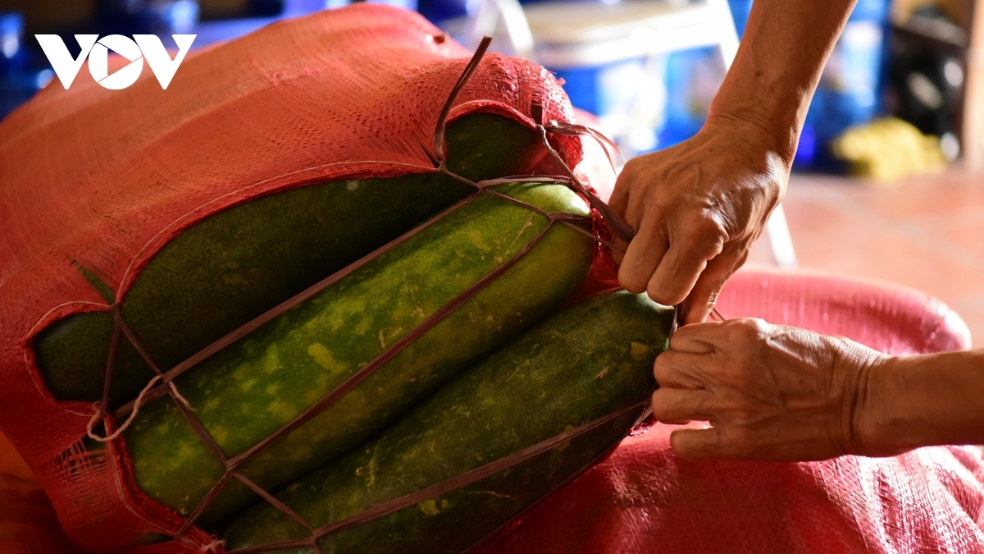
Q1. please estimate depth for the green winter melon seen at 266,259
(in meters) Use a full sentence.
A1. The estimated depth of the green winter melon seen at 266,259 from the camera is 0.789 meters.

